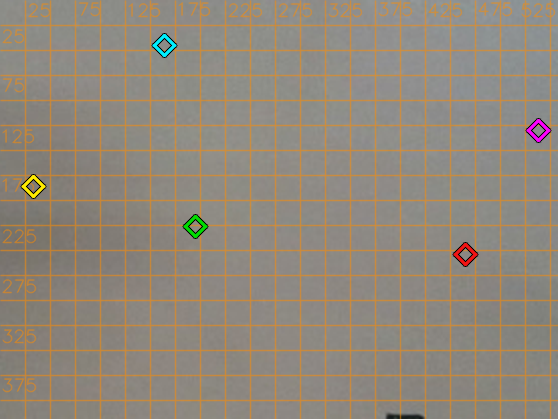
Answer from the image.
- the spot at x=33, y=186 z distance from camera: 53.1 cm
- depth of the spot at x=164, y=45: 51.0 cm
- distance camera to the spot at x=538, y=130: 53.7 cm
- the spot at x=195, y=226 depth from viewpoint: 54.3 cm
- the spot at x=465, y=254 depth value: 55.8 cm
